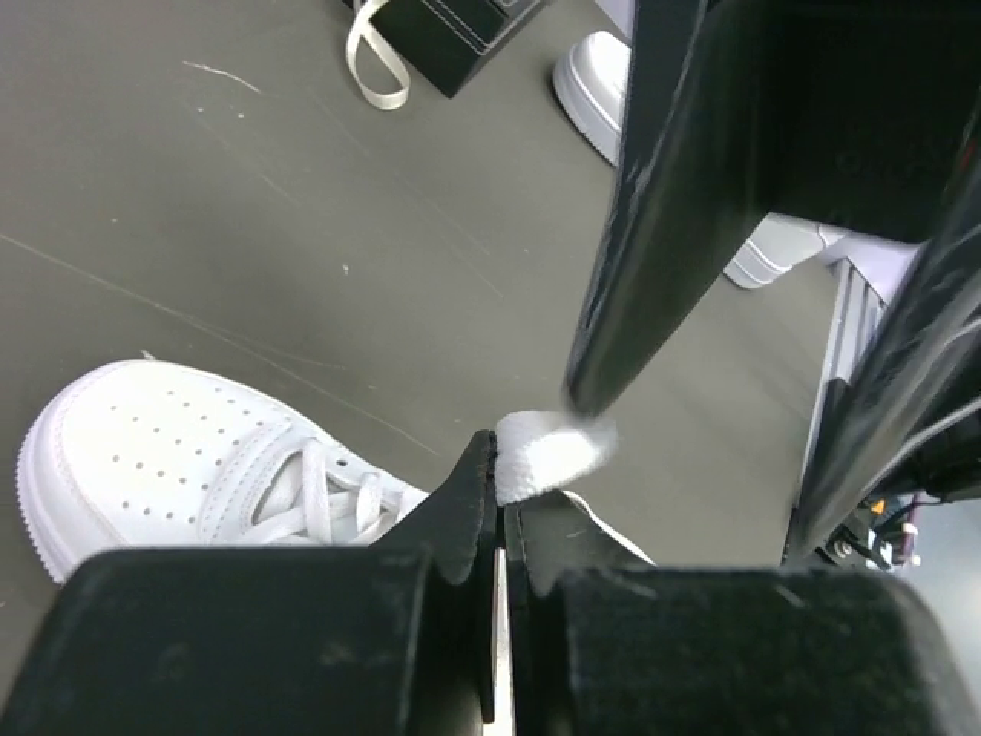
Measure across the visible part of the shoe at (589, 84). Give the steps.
True span ~ 8.1 cm
Opposite edges: (583, 134), (596, 32)
Span in the image = sqrt((596 - 583)**2 + (134 - 32)**2) = 103 px
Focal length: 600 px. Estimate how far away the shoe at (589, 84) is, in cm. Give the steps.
Depth = focal length * true span / span in the image = 600 * 8.1 / 103 = 47.2 cm
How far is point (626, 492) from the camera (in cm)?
39.4
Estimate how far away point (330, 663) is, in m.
0.030
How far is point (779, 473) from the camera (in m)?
0.494
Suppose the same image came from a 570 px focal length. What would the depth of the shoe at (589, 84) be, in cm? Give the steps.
Depth = focal length * true span / span in the image = 570 * 8.1 / 103 = 44.8 cm
